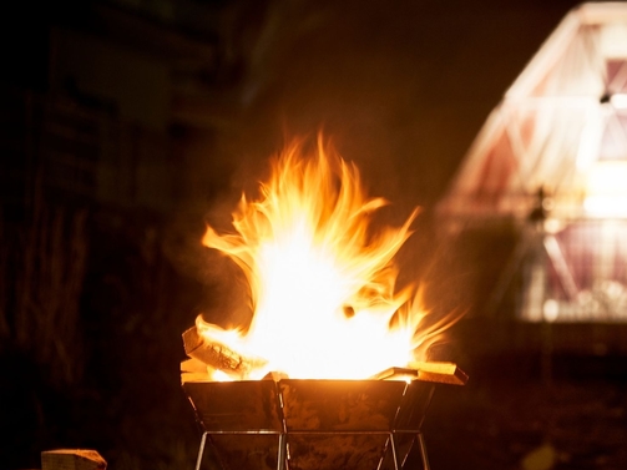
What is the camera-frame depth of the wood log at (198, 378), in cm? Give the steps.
Edge pixels: (180, 381), (212, 379)
True size across the line of sight ≈ 11.5 cm
Size in pixels = √((212 - 180)² + (381 - 379)²) = 32 px
Focal length ≈ 1120 px
Depth = focal length · true size / size in pixels = 1120 · 11.5 / 32 = 402.5 cm
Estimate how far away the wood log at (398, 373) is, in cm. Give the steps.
Edge pixels: (375, 374), (419, 375)
True size across the line of sight ≈ 15.4 cm
Size in pixels = √((419 - 375)² + (375 - 374)²) = 44 px
Depth = focal length · true size / size in pixels = 1120 · 15.4 / 44 = 392.0 cm
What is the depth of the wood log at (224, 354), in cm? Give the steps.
Edge pixels: (183, 332), (258, 369)
True size across the line of sight ≈ 29.6 cm
Size in pixels = √((258 - 183)² + (369 - 332)²) = 84 px
Depth = focal length · true size / size in pixels = 1120 · 29.6 / 84 = 394.7 cm
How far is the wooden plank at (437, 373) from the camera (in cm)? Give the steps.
Edge pixels: (412, 368), (467, 375)
True size across the line of sight ≈ 20.5 cm
Size in pixels = √((467 - 412)² + (375 - 368)²) = 55 px
Depth = focal length · true size / size in pixels = 1120 · 20.5 / 55 = 417.5 cm
